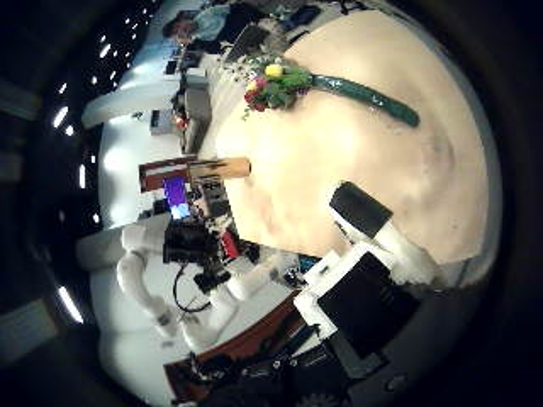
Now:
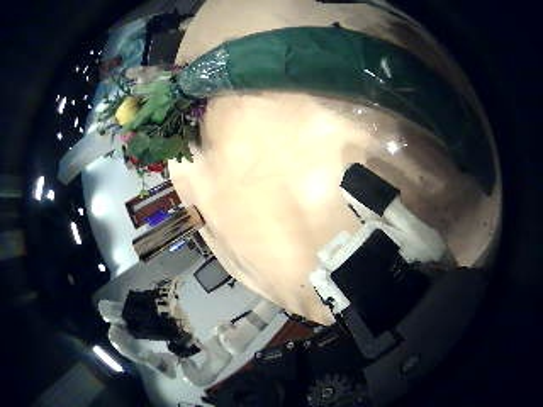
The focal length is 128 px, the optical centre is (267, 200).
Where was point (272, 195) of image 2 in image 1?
[336, 134]
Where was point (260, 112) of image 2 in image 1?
[340, 103]
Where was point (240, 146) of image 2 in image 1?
[325, 113]
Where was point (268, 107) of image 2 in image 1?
[344, 102]
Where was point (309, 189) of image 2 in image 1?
[353, 130]
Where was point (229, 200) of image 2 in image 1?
[302, 142]
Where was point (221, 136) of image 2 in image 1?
[314, 107]
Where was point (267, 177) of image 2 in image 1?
[336, 126]
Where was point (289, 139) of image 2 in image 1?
[349, 113]
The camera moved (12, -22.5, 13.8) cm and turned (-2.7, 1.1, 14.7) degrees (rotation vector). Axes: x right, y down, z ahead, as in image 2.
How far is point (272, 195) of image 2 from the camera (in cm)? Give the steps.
Same point in image 1: (336, 134)
Lens distortion: too large to triangulate
Depth ≈ 15.0 cm
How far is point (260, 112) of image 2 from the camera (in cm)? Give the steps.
Same point in image 1: (340, 103)
Lens distortion: too large to triangulate
Depth ≈ 10.8 cm
